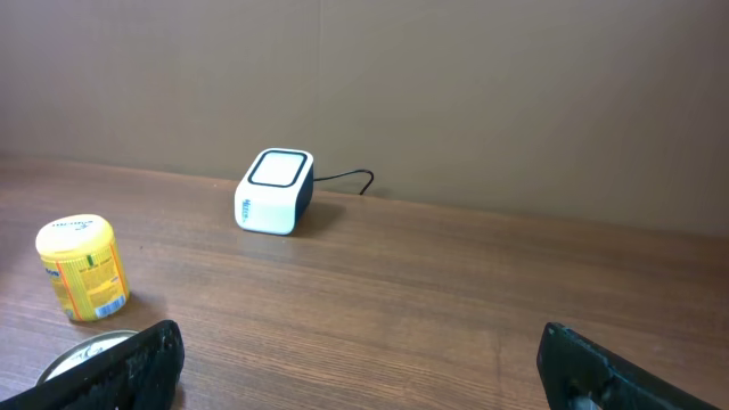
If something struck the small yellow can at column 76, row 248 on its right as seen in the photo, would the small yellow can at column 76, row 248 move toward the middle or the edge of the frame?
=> the edge
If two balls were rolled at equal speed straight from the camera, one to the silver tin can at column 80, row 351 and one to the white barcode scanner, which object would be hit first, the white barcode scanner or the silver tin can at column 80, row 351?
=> the silver tin can
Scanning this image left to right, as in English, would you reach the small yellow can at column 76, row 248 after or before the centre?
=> before
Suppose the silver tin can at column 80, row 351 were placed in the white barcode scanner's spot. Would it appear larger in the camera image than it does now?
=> no
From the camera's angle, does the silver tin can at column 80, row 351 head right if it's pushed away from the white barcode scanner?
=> no
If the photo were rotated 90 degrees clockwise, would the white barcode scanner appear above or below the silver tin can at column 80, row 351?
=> below
